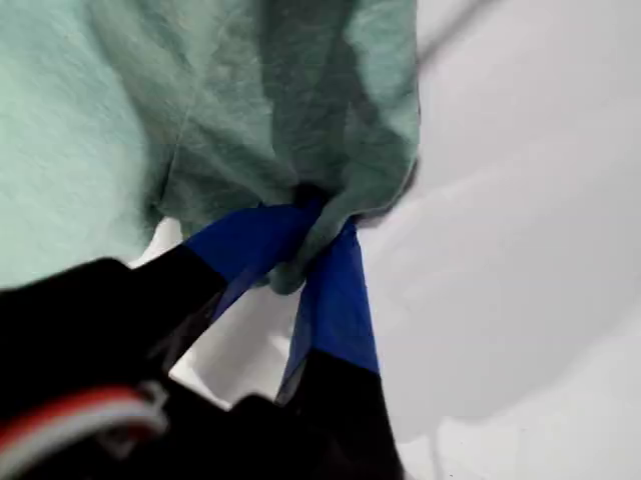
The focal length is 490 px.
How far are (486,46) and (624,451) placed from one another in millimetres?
175

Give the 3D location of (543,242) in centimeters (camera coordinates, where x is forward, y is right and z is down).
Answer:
(17.0, 7.7, 0.1)

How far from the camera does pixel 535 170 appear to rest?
0.517ft

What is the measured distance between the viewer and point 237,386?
12.40 inches

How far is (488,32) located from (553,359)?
0.124 m

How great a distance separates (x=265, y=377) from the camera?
299 mm

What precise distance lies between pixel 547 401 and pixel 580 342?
3.4 centimetres

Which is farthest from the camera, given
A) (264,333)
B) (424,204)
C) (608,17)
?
(264,333)

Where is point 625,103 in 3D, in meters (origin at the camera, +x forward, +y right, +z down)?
(0.140, 0.087, -0.039)

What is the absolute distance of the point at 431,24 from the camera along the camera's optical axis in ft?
0.453

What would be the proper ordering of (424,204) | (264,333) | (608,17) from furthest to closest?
(264,333), (424,204), (608,17)

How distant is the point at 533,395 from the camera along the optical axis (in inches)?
7.96

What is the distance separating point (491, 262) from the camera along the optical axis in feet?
0.588

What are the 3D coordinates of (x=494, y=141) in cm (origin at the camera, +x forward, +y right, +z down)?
(15.6, 5.6, -3.1)

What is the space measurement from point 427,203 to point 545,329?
66 mm

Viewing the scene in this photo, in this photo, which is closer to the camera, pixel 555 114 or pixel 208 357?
pixel 555 114

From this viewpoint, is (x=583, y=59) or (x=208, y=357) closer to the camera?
(x=583, y=59)

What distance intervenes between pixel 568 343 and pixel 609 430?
4.8cm

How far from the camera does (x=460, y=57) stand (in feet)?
0.468

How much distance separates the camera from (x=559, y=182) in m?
0.158

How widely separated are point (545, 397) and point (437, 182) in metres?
0.103

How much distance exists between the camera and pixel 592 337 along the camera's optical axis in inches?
7.11

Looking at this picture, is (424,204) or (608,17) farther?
(424,204)
